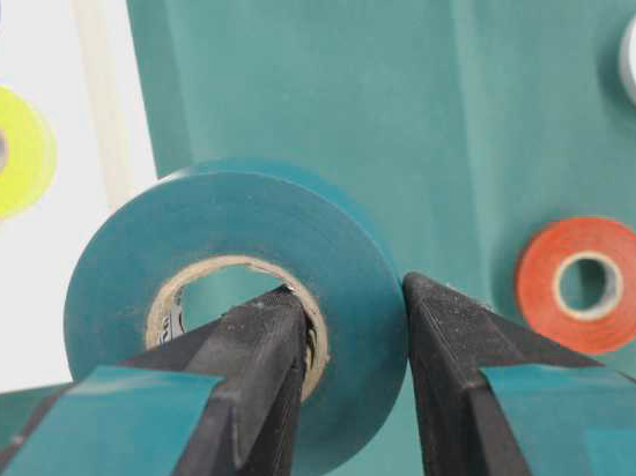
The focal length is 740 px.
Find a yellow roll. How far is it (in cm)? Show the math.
Position in the image: (21, 176)
Edges: (20, 99), (20, 209)
Apparent span = 209 - 99 = 110 px
True span ≈ 6.0 cm
Distance from the camera = focal length × true span / apparent span = 740 × 6.0 / 110 = 40.4 cm
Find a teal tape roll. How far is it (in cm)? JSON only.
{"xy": [270, 213], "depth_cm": 14.2}
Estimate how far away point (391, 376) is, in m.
0.156
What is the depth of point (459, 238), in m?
0.420
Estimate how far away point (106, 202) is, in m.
0.424
